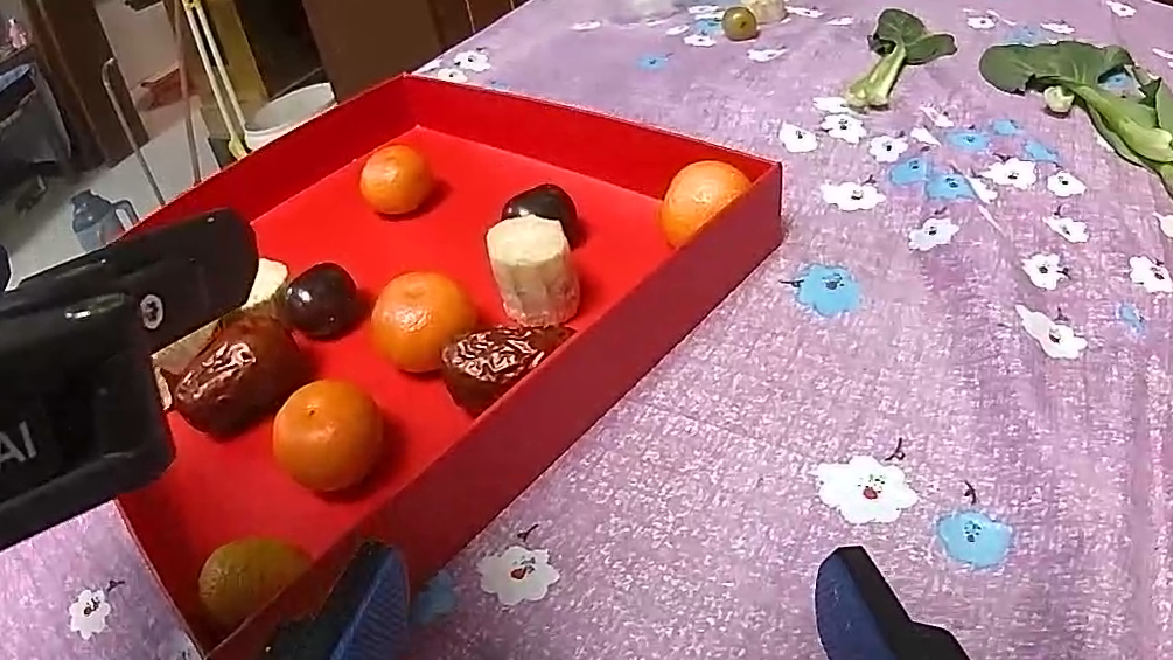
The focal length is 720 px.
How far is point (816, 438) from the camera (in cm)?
19.6
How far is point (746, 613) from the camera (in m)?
0.161
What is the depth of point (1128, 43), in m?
0.396
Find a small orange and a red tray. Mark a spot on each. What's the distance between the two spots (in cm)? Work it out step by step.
Small orange: pixel (421, 310), depth ≈ 22.0 cm
Red tray: pixel (454, 467), depth ≈ 17.1 cm
Gap across the image ≈ 4.7 cm
Depth gap = 22.0 − 17.1 = 4.9 cm
Distance = √(gap across the image² + depth gap²) = √(4.7² + 4.9²) = 6.8 cm
